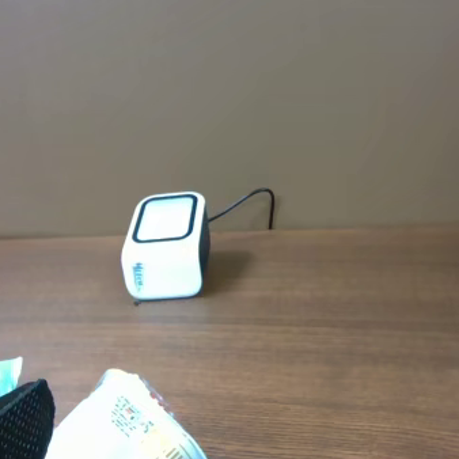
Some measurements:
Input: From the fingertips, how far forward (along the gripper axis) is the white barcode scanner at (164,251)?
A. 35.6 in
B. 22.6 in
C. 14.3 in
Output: C
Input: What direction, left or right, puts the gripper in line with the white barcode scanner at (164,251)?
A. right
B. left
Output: B
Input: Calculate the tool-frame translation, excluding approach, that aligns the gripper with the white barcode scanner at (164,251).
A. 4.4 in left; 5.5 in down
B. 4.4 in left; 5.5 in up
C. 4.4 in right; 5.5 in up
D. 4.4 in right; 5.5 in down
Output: A
